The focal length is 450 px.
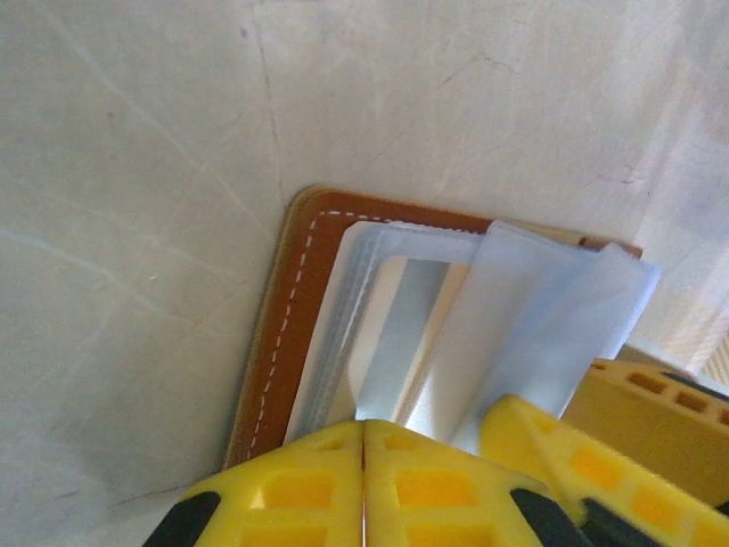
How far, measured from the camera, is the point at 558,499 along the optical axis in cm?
8.9

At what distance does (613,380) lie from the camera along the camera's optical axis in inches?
5.29

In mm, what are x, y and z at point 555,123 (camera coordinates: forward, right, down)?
(100, 44, -34)

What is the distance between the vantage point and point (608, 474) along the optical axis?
9.6 cm

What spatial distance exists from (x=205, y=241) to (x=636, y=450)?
0.444ft

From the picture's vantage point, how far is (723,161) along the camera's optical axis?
0.195 metres

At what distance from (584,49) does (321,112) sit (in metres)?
0.066

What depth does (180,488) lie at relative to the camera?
8.1 centimetres

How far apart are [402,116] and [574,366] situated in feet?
0.340

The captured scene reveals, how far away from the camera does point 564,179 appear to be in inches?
4.51

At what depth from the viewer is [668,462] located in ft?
0.409

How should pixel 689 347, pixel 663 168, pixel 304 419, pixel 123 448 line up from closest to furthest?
pixel 123 448 → pixel 304 419 → pixel 663 168 → pixel 689 347

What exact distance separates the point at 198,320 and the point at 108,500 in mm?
35

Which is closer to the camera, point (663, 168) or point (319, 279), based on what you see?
point (319, 279)

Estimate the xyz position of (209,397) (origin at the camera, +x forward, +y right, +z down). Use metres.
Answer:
(0.075, -0.025, 0.021)

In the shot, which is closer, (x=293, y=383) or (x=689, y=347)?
(x=293, y=383)

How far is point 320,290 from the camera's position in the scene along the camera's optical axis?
0.076 meters

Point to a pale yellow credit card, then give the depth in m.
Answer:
(393, 329), 0.096 m
